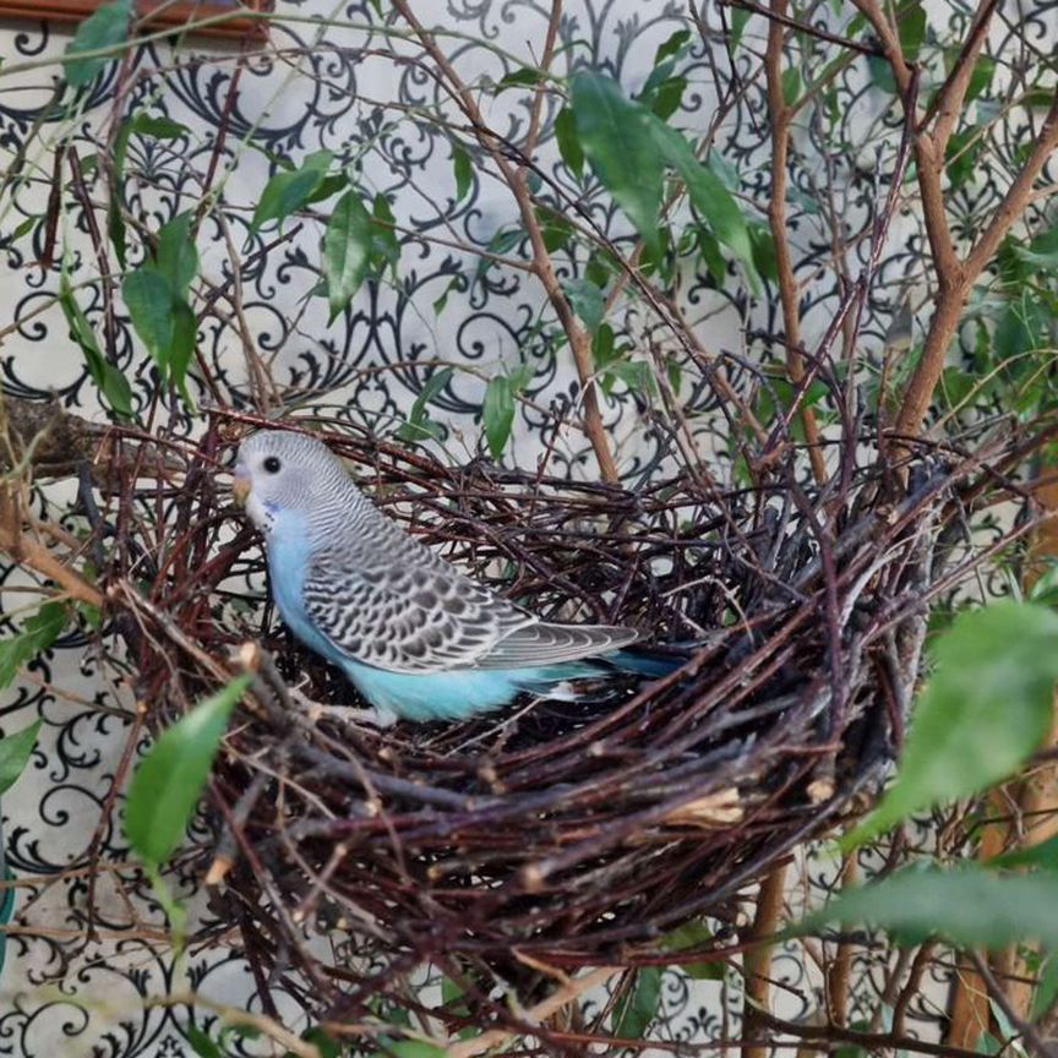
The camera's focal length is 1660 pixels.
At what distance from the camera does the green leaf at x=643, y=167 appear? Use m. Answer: around 0.40 m
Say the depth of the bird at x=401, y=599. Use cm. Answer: around 54 cm
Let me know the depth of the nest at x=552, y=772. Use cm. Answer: around 45 cm
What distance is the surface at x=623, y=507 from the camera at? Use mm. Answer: around 594 mm
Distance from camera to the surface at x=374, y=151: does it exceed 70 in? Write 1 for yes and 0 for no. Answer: 0
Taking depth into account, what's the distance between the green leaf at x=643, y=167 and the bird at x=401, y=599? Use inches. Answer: around 8 in
